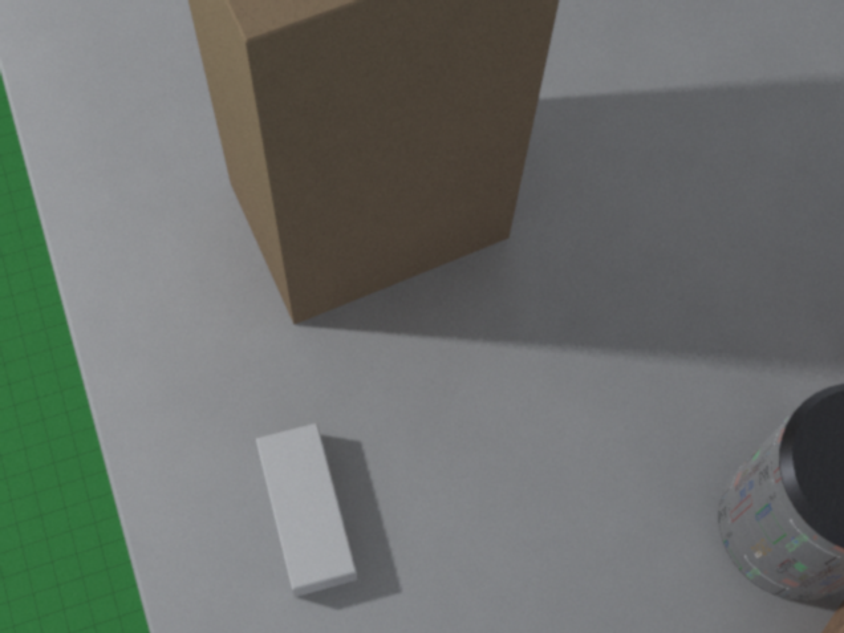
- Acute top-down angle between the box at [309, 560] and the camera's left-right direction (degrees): 74
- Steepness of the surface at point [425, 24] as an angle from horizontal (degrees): 90
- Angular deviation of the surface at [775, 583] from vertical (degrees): 0
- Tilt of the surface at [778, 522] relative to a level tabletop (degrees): 90
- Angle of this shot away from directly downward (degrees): 23
